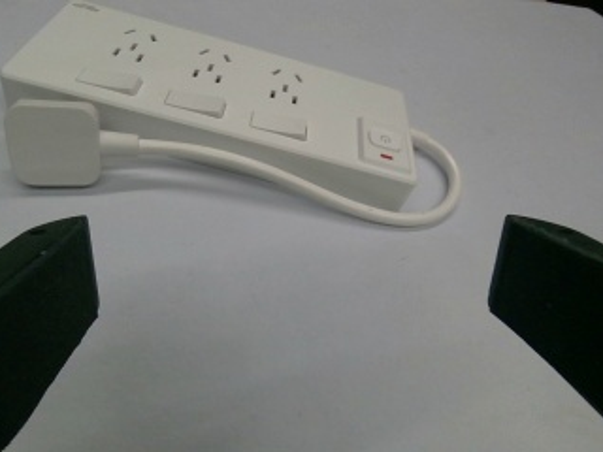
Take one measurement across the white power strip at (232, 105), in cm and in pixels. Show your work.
Actual span ≈ 21.2 cm
Opposite edges: (25, 45), (414, 158)
Apparent span = √((414 − 25)² + (158 − 45)²) = 405 px
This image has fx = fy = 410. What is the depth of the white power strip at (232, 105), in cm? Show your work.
Depth = focal length × actual span / apparent span = 410 × 21.2 / 405 = 21.5 cm
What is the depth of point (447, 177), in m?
0.253
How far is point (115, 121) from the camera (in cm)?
20.2
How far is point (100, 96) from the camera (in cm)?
19.6
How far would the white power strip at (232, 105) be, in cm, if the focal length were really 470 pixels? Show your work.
Depth = focal length × actual span / apparent span = 470 × 21.2 / 405 = 24.6 cm
